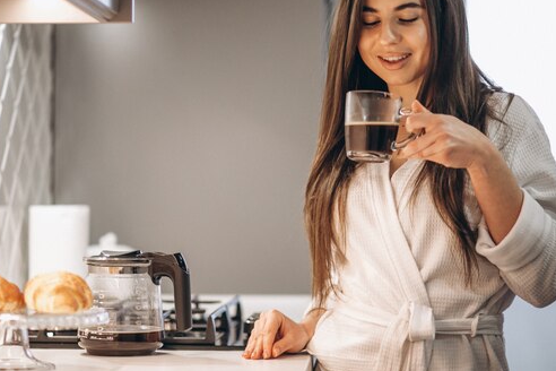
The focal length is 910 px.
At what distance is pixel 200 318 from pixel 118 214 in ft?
2.67

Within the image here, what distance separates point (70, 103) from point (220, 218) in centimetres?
56

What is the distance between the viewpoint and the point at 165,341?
1.72m

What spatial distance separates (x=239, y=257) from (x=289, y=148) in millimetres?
352

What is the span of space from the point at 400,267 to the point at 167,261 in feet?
1.35

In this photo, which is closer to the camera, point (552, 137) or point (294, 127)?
point (294, 127)

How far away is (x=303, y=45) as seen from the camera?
2.67 meters

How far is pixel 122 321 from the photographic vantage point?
158 cm

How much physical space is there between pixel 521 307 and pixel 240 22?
1.63 meters

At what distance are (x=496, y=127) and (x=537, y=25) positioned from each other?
2241 mm

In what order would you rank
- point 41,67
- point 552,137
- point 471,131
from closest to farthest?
point 471,131
point 41,67
point 552,137

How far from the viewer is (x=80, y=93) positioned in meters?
2.69

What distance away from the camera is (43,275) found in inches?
53.7

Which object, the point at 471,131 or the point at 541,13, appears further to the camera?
the point at 541,13

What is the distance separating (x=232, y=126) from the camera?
8.82ft

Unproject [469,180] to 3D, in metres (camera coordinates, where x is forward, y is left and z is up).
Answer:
(1.47, -0.31, 0.01)

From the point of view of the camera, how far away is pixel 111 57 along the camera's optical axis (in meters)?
2.70

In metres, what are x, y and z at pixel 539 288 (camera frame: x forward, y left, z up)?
(1.42, -0.40, -0.16)

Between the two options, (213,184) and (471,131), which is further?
(213,184)

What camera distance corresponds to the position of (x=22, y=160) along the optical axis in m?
2.43

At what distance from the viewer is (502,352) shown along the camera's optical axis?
1494 mm

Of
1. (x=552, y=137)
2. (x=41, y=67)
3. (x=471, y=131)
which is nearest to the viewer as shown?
(x=471, y=131)

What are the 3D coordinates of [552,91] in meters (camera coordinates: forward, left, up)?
(3.56, -1.06, 0.37)
